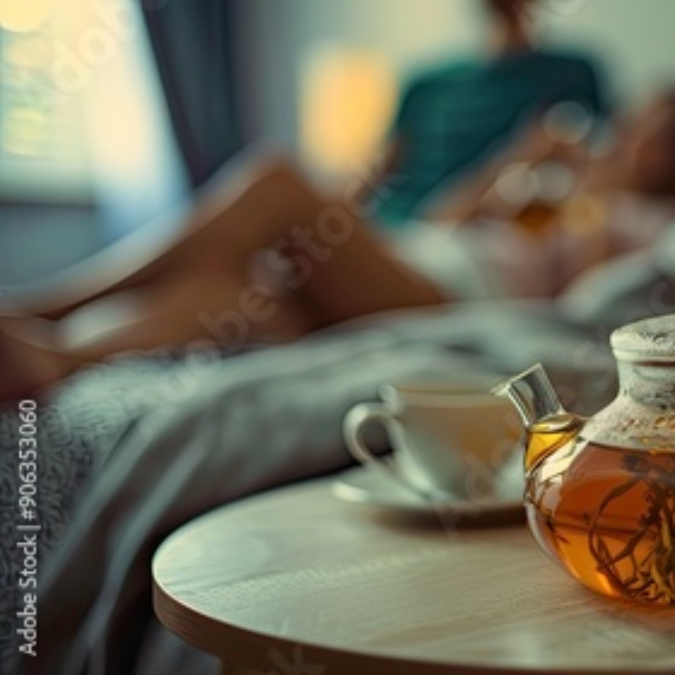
What depth does the camera see the white ceramic cup at 439,435 at, in meters?
=> 1.33
Distance of the spot at pixel 15,44 from the lens, in meters?
=> 4.07
Measure the spot at pixel 574,172 to the white ceramic cup at 439,435, straight line. Answer in meters.
=> 2.22
How much is the distance from the spot at pixel 15,44 to the spot at pixel 285,189, in meters?
=> 1.68
How far is the spot at pixel 285,189 from me, looking through this camera, in meters?
=> 2.59
Along the viewing direction, how far away is the spot at pixel 574,172, in meters?
=> 3.53
Distance of the spot at pixel 490,473 from the lens, in meters?
=> 1.35
